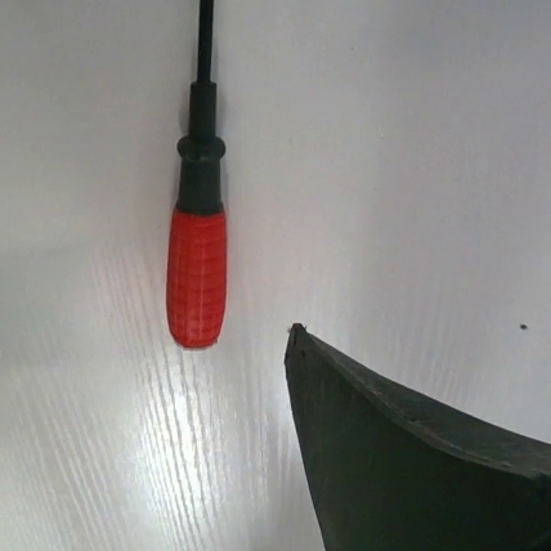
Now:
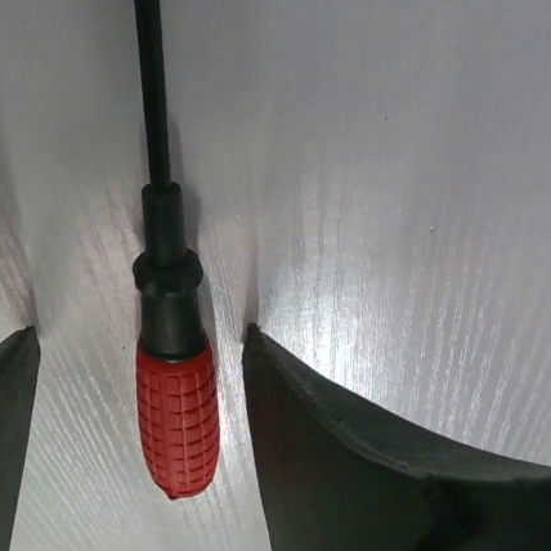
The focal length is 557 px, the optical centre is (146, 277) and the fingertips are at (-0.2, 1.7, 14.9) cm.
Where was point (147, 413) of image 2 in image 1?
[175, 264]
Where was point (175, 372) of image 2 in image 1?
[202, 224]
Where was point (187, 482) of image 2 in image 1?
[199, 330]
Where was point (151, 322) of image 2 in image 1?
[188, 183]
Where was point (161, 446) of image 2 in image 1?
[183, 292]
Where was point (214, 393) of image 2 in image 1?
[225, 257]
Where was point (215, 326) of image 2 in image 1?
[228, 202]
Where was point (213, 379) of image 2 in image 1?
[225, 243]
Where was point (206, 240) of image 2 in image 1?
[228, 133]
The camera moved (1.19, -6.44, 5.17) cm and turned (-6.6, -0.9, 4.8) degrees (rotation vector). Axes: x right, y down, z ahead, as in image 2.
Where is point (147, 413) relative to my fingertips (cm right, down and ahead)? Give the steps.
Same point in image 1: (175, 264)
Lens distortion: small
With the camera's turn undone = (175, 264) rotated by (6.6, 0.9, -4.8) degrees = (180, 197)
Parallax in y = 197 - 413 = -216 px
Pixels from centre = 197 - 277 = -80 px
Depth = (focal length * move down - pixels from centre * move ahead) / parallax = (557 * (-6.44) - (-80) * 5.17) / (-216) = (-3587.08 - (-413.6)) / (-216) = -3173.48 / (-216) = 14.7 cm
Right of the camera = (x - centre x) * depth / focal length = (147 - 146) * 14.7 / 557 = 0.0 cm
Down from the camera = (y - centre y) * depth / focal length = (413 - 277) * 14.7 / 557 = 3.6 cm
Offset = (right, down, depth) - fingertips = (0.0, 3.6, 14.7) - (-0.2, 1.7, 14.9) = (0.2, 1.9, -0.2) cm
Between the fingers? maybe
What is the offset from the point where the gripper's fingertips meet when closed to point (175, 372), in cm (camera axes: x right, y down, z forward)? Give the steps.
Same point in image 1: (202, 224)
Lens distortion: small
With the camera's turn undone = (202, 224) rotated by (6.6, 0.9, -4.8) degrees = (205, 153)
Parallax in y = 153 - 372 = -219 px
Pixels from centre = 153 - 277 = -124 px
Depth = (focal length * move down - pixels from centre * move ahead) / parallax = (557 * (-6.44) - (-124) * 5.17) / (-219) = (-3587.08 - (-641.08)) / (-219) = -2946 / (-219) = 13.5 cm
Right of the camera = (x - centre x) * depth / focal length = (175 - 146) * 13.5 / 557 = 0.7 cm
Down from the camera = (y - centre y) * depth / focal length = (372 - 277) * 13.5 / 557 = 2.3 cm
Offset = (right, down, depth) - fingertips = (0.7, 2.3, 13.5) - (-0.2, 1.7, 14.9) = (0.9, 0.6, -1.4) cm
Between the fingers? yes
